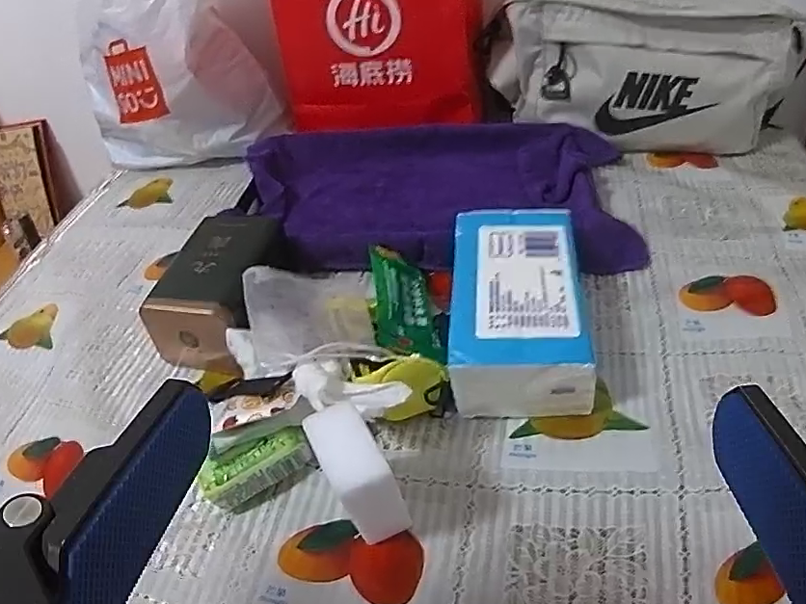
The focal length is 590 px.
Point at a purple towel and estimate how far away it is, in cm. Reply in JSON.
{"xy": [340, 193], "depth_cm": 61.2}
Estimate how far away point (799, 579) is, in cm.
6.7
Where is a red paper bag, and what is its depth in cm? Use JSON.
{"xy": [378, 2], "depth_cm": 61.5}
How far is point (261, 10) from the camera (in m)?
0.749
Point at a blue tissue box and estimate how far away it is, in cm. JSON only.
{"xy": [523, 350], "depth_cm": 34.8}
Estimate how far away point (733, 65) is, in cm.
59.7
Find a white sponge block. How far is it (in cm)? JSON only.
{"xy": [345, 450], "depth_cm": 26.5}
